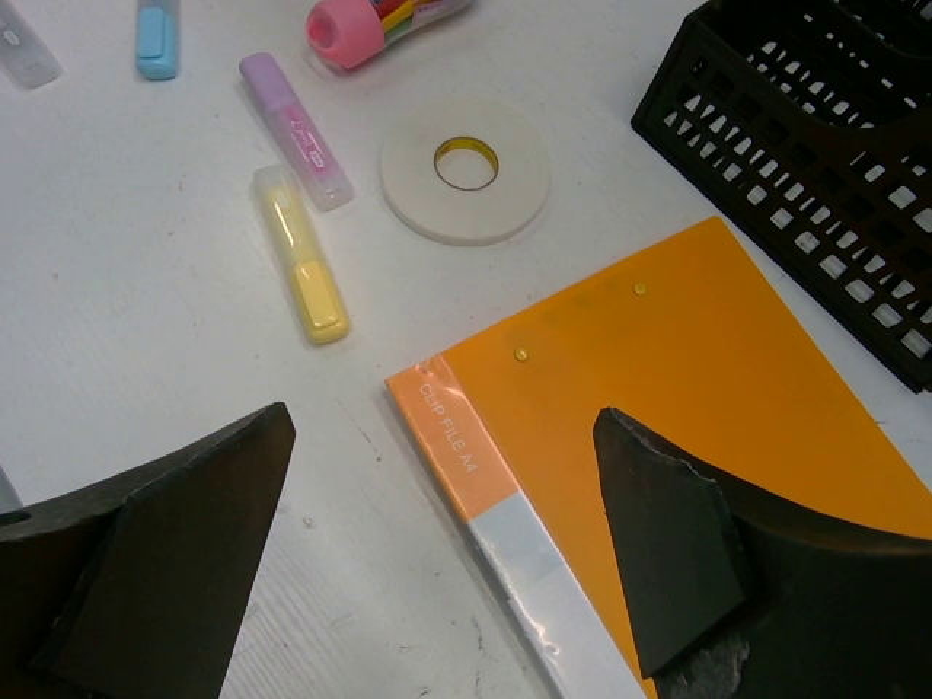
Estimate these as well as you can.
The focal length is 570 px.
Question: Filling the blank in 'the tape roll is to the ___ of the purple highlighter seen at 318,171', which word makes it false, left or right?
Answer: left

Question: Someone told to hand over the right one of the tape roll and the yellow highlighter seen at 325,316, as seen in this photo, gives the tape roll. Was that wrong?
Answer: no

Question: After a quarter turn to the right, which edge would the purple highlighter seen at 318,171 be closer to, the bottom or top?
Answer: top

